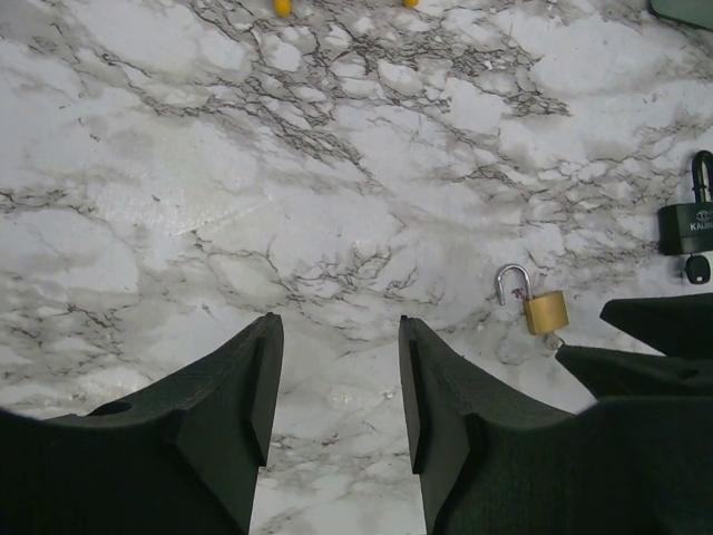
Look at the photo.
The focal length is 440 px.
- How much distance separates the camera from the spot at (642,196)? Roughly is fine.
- 42 cm
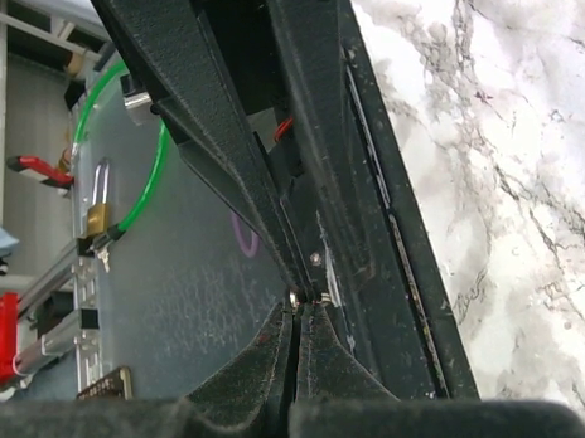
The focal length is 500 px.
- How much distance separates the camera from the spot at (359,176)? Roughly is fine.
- 43 cm
